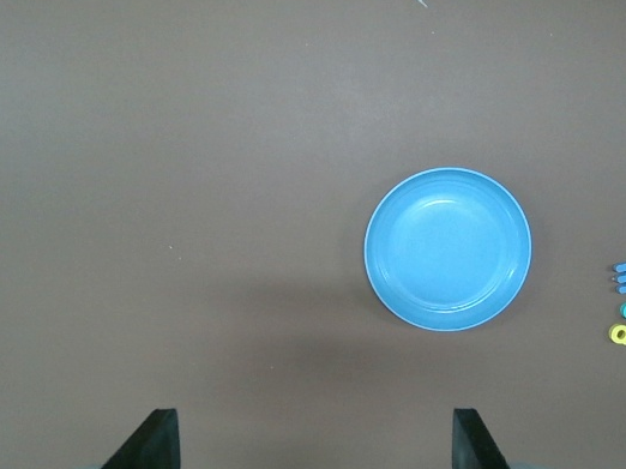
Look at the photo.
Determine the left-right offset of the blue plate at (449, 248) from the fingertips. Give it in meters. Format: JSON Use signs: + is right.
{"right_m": 0.134}
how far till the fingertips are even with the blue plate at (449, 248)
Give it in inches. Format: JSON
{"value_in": 15.9}
